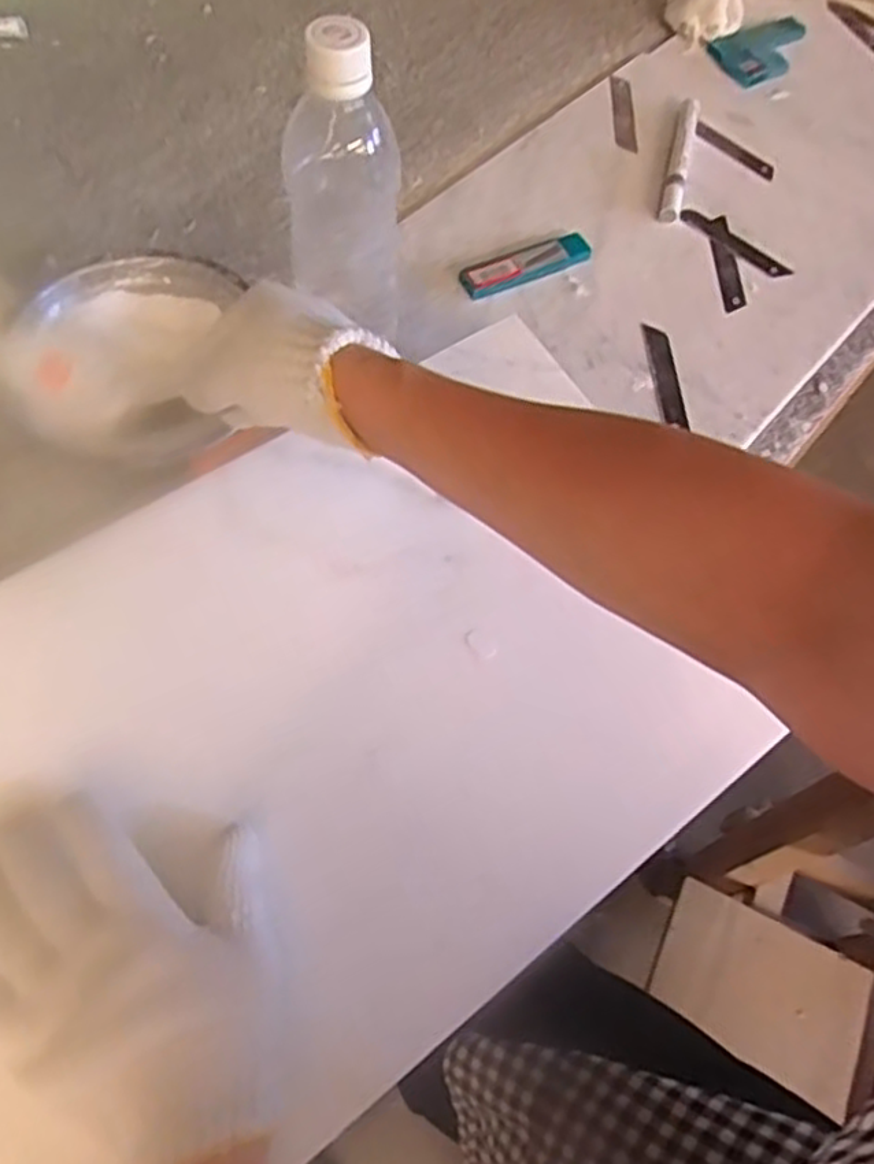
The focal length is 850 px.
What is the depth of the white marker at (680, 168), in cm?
67.6
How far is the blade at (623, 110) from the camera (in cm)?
71.4
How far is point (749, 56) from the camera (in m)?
0.758
